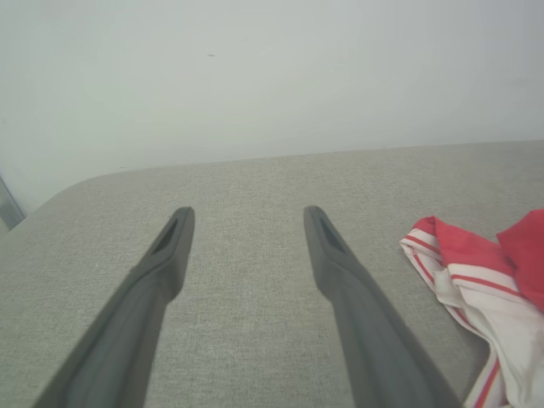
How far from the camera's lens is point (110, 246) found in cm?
29.5

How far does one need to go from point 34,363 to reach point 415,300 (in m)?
0.296

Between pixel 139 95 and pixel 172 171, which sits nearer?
pixel 172 171

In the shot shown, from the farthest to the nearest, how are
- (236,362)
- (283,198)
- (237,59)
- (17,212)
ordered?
(17,212) → (237,59) → (283,198) → (236,362)

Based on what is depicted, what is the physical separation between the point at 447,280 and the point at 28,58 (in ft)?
2.628

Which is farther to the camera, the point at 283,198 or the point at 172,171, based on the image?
the point at 172,171

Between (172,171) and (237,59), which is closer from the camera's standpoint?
(172,171)

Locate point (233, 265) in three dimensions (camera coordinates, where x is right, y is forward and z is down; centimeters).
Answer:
(-3.6, 25.9, 5.7)

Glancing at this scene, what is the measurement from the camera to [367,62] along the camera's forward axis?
1.803 feet

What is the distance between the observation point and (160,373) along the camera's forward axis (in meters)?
0.186

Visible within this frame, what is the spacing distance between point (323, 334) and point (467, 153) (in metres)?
0.384

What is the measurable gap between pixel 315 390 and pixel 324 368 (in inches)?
0.58

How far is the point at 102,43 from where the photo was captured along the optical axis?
0.517 metres

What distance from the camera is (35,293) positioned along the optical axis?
0.251 m

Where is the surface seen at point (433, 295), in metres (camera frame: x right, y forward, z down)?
(0.127, 0.222, 0.072)

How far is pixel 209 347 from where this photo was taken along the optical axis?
0.200 m

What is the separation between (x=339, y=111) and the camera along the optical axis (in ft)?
1.977

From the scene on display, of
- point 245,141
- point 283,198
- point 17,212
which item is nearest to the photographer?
point 283,198

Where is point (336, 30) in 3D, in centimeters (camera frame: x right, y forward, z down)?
(12.4, 51.8, -33.2)

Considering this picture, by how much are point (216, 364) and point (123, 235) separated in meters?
0.194

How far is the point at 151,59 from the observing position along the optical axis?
0.537m

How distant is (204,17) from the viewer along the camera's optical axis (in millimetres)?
500

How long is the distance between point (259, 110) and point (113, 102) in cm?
32.4
